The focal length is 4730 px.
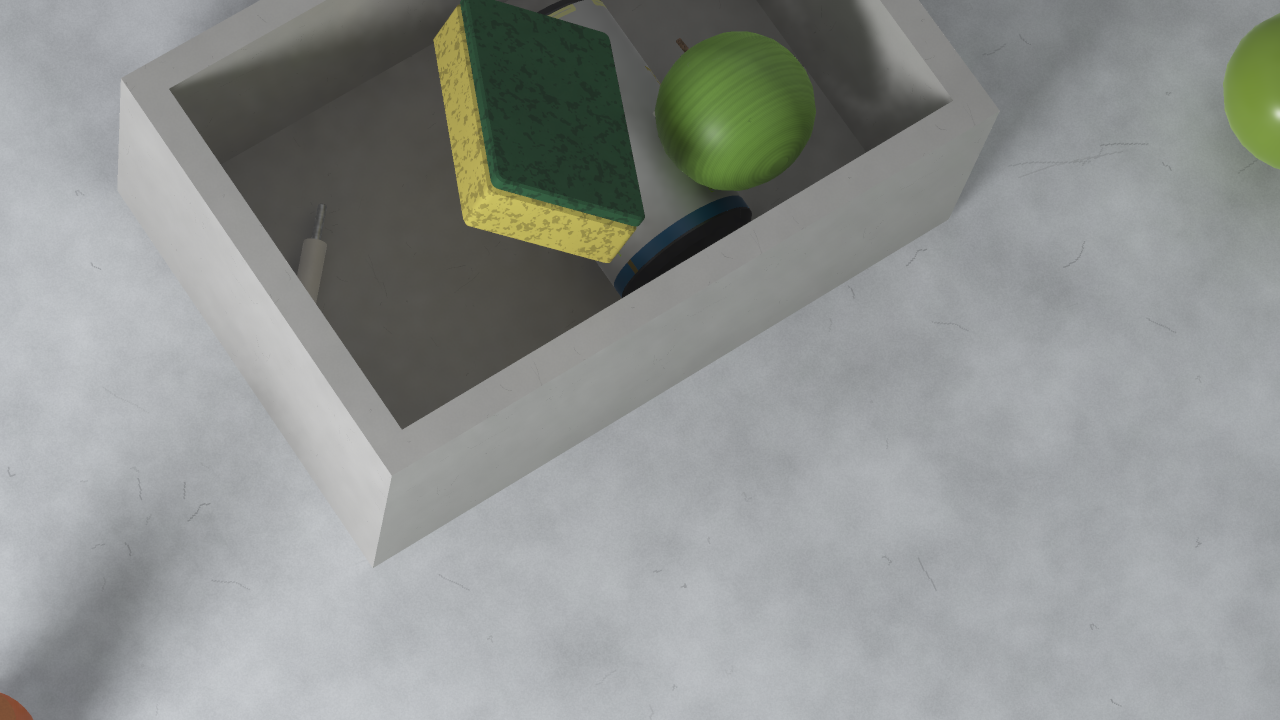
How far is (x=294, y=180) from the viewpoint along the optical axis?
203.2 cm

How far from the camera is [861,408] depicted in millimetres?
2029

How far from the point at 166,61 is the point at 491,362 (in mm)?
202

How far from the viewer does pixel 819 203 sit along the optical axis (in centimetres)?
192.9

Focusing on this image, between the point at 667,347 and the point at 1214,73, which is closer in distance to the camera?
the point at 667,347

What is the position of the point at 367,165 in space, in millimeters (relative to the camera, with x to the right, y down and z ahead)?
(-117, -84, 2038)

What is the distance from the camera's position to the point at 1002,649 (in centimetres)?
199.9

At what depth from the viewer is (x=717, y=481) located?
79.14 inches

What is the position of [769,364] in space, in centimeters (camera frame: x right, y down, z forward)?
(5.6, 0.2, 203.1)

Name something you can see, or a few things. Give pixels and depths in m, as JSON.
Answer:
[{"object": "plug", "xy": [313, 256], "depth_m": 2.010}]

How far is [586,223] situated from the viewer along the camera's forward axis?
190.4 cm

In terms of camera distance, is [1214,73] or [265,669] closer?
[265,669]

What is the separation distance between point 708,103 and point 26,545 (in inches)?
13.28

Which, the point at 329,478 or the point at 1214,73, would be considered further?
the point at 1214,73

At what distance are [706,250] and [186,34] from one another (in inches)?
11.00

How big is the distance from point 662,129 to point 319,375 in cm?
18.6

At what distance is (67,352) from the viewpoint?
6.550ft

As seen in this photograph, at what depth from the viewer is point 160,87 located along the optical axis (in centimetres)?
191.3
